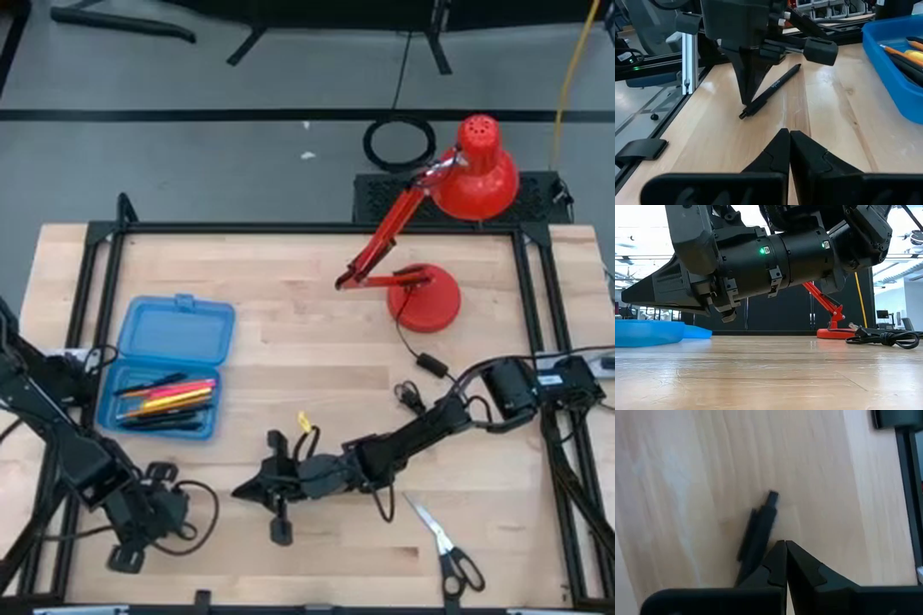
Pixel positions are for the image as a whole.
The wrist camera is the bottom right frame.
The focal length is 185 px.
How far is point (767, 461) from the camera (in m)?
0.10
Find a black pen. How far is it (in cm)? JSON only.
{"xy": [755, 533], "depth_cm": 8.9}
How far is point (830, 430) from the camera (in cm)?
10.7
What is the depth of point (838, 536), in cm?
11.0
